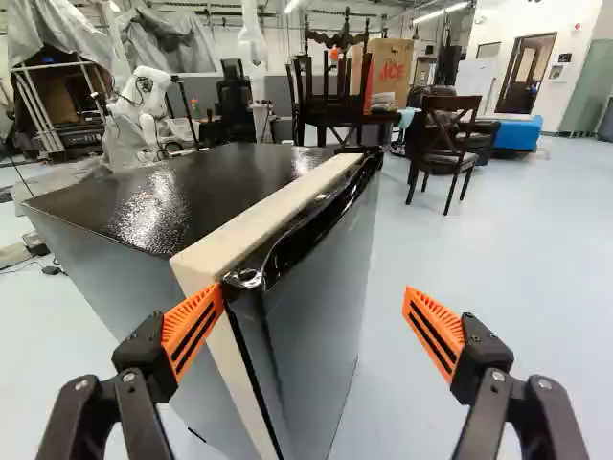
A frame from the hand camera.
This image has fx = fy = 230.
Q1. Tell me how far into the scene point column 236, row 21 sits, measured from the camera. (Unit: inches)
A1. approximately 224.8 inches

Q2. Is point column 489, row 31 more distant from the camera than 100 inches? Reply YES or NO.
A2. YES

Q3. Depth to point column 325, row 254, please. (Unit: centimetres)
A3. approximately 27.6 centimetres

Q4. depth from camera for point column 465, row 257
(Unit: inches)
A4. approximately 58.8 inches

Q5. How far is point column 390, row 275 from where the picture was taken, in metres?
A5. approximately 1.359 metres

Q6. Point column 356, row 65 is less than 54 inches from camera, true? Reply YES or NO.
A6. NO

